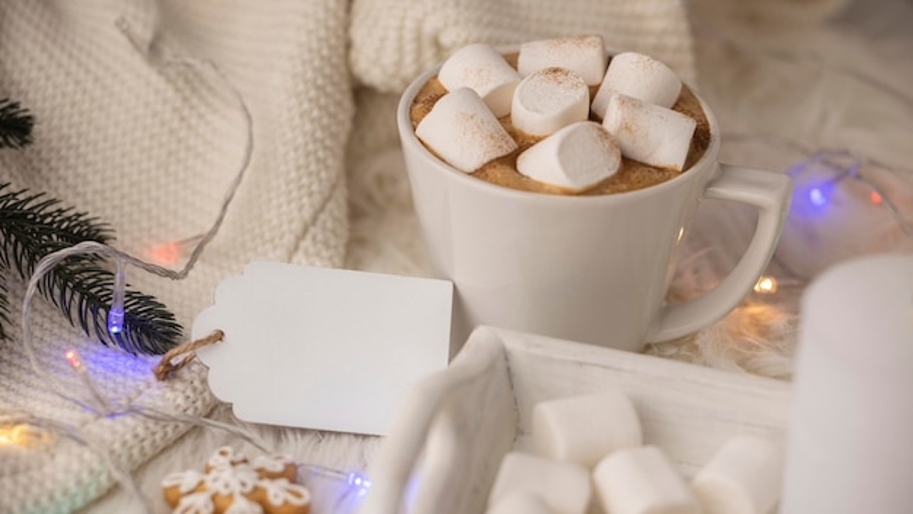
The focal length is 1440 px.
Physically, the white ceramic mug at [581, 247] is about 11.0 cm in length.
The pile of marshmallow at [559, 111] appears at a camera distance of 44.2 cm.
